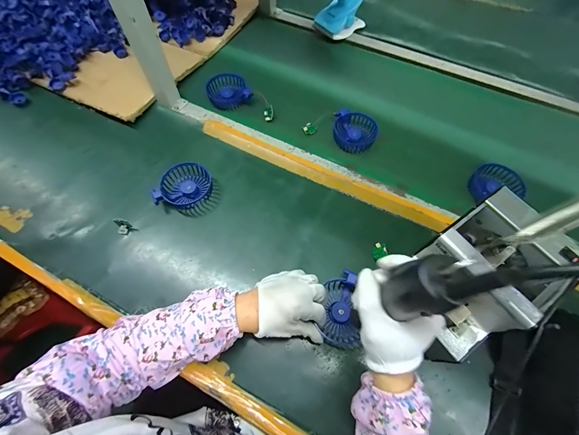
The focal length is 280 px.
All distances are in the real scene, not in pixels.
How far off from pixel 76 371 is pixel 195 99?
22.87 inches

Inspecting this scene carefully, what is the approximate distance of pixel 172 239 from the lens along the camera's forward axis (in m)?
0.473

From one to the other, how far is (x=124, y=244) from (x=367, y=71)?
68.3 centimetres

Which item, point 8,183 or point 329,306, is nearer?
point 329,306

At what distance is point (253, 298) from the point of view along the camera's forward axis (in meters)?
0.373

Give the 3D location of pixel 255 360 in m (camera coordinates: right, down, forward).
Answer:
(-0.049, 0.203, 0.392)

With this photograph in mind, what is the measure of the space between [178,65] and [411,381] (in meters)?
0.729

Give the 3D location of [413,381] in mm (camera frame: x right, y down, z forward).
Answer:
(125, 165, 276)

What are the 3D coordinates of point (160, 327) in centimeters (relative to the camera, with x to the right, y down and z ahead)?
(-16.7, 14.2, 35.5)

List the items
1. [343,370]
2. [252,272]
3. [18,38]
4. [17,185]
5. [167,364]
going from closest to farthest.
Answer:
[167,364], [343,370], [252,272], [17,185], [18,38]

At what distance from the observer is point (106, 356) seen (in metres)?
0.333

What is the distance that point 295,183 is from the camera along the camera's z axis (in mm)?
525

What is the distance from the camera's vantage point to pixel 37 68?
59.5 cm

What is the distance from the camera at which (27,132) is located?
0.565 metres

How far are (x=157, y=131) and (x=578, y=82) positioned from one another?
966 mm

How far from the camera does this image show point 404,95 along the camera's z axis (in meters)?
0.716

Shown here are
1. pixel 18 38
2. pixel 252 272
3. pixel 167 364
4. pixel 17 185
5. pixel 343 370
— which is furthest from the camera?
pixel 18 38

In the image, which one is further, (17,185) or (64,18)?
(64,18)

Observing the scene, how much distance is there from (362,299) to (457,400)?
0.265m

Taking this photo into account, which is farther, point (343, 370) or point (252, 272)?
point (252, 272)

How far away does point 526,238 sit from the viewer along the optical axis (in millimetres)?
321

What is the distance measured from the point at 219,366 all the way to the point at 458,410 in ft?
1.071

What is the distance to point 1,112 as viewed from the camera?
0.583 metres
